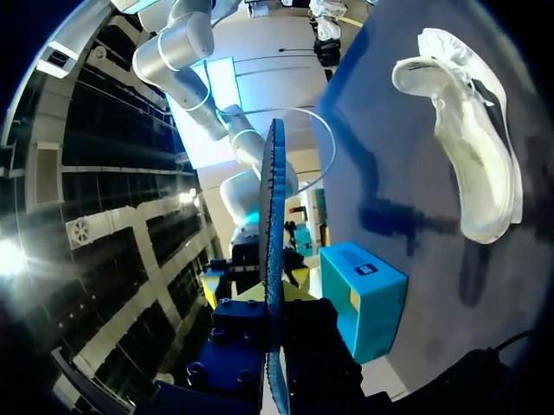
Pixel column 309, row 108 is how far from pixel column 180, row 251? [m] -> 4.86
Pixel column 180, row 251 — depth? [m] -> 4.74
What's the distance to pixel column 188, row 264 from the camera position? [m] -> 4.95
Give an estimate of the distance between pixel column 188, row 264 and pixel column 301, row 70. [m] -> 5.49
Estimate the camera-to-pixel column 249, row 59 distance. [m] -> 1.71
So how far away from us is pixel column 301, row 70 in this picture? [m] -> 1.76
